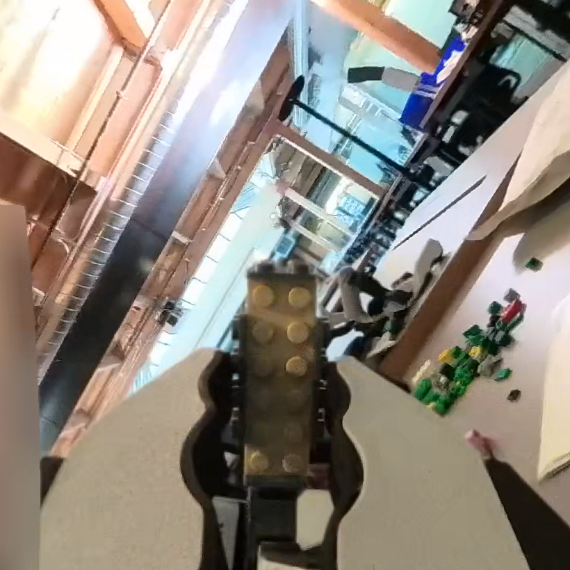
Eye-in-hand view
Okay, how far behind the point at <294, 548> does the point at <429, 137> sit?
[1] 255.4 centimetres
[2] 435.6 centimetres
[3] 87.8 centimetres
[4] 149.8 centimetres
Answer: 2
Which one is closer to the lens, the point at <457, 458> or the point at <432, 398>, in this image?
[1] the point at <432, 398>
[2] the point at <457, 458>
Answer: 2
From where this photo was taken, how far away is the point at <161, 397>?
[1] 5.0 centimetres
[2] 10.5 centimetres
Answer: 2
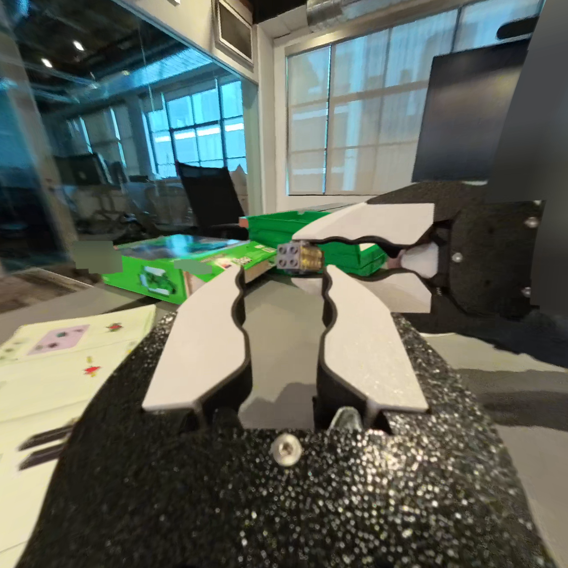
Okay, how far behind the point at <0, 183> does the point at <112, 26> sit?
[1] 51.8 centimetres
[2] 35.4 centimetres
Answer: 1
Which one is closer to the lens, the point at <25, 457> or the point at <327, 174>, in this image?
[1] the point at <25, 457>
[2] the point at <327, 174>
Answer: 1
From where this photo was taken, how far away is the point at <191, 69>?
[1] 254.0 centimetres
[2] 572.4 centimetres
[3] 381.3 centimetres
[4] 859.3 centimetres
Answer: 3
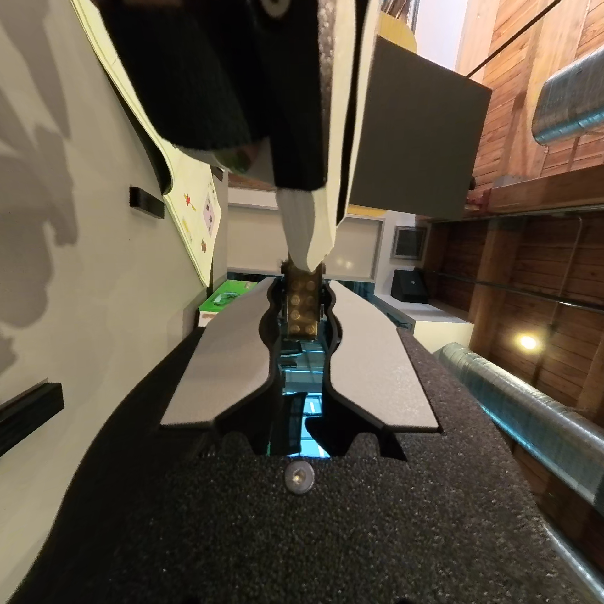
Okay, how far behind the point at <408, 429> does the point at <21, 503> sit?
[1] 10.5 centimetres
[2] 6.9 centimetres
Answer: 2
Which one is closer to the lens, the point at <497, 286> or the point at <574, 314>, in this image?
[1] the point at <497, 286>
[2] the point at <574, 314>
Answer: 2
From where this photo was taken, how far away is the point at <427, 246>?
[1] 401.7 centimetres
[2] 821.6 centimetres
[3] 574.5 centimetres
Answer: 1
